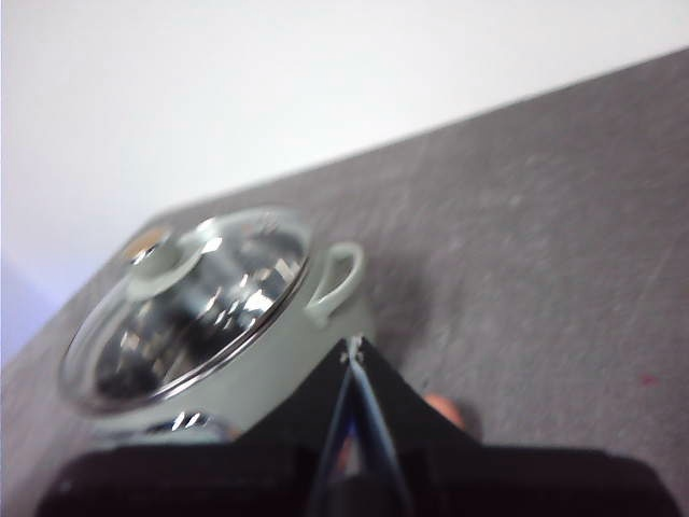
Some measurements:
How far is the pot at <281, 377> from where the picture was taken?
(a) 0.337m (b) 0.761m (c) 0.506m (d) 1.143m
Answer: (a) 0.337m
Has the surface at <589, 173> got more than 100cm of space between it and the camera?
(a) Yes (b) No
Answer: (b) No
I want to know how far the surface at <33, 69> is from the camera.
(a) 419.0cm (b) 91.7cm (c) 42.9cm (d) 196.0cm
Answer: (b) 91.7cm
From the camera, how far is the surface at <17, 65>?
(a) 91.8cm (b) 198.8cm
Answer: (a) 91.8cm
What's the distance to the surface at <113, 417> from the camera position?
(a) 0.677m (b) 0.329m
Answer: (b) 0.329m
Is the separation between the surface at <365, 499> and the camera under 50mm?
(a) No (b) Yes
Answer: (a) No
